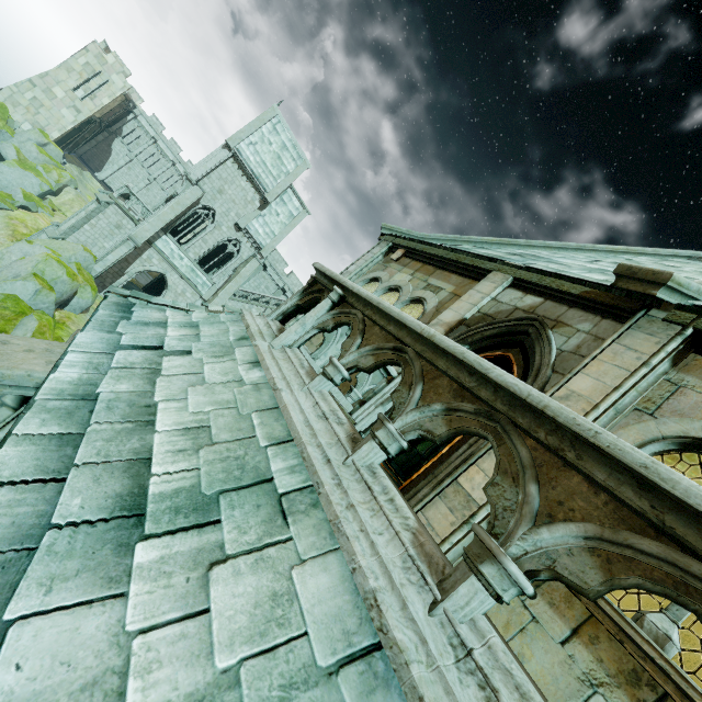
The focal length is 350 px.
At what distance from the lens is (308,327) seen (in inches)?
157

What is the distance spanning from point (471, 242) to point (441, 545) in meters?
8.43

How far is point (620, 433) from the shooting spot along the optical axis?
3791 millimetres

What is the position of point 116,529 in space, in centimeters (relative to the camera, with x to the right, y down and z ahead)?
(-116, 88, 173)

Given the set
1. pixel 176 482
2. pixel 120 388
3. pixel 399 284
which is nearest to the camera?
pixel 176 482

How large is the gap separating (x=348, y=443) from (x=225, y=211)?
32142 millimetres

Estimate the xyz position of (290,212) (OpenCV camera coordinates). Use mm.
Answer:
(-5848, -13329, 33719)

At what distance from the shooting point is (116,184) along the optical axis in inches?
2147

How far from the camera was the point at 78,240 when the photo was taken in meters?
27.2

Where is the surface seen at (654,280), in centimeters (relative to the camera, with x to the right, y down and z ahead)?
(352, -82, 407)

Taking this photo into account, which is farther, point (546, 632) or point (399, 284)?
point (399, 284)

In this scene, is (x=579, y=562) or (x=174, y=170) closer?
(x=579, y=562)

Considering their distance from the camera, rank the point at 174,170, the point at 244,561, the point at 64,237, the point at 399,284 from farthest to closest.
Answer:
the point at 174,170, the point at 64,237, the point at 399,284, the point at 244,561

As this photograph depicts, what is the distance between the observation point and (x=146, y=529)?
176 centimetres

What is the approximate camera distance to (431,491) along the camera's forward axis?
423 centimetres

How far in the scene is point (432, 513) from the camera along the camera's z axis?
4074 mm

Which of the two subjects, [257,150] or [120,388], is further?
[257,150]

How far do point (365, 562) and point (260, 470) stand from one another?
0.87 m

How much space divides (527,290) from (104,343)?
239 inches

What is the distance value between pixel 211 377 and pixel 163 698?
2.32 metres

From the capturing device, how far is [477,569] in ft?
5.04

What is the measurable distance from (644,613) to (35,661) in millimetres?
3925

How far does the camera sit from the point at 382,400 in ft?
19.2
